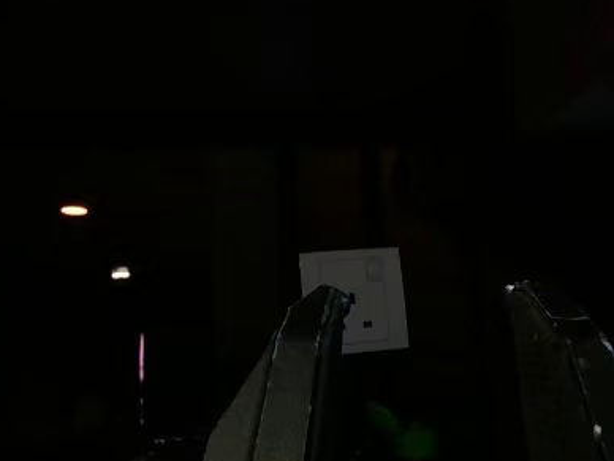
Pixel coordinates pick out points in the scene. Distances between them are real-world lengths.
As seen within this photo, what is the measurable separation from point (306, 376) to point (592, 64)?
1.516 ft

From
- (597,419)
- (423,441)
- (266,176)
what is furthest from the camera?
(266,176)

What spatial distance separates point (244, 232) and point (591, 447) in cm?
48.2

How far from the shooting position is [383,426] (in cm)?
45.5

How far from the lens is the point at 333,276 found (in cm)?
53.1

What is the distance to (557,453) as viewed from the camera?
0.080 metres

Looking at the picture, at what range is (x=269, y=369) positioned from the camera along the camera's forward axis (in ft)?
0.274

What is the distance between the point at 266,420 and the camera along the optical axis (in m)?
0.076

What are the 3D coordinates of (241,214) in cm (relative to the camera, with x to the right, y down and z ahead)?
(-5.4, -1.4, 54.8)

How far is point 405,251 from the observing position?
544 millimetres

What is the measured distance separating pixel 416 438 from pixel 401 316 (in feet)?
0.371

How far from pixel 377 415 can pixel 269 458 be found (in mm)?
405

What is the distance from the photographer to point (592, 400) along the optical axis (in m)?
0.073

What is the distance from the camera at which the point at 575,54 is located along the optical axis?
48.1 centimetres

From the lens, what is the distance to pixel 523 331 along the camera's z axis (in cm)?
9.6

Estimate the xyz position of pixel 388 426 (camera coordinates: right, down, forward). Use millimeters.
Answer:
(59, 140, 453)

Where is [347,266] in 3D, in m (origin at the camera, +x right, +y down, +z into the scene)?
(0.035, 0.030, 0.534)

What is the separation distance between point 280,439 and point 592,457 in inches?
1.39

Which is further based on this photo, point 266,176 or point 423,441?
point 266,176

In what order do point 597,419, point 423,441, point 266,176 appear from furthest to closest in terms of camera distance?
1. point 266,176
2. point 423,441
3. point 597,419
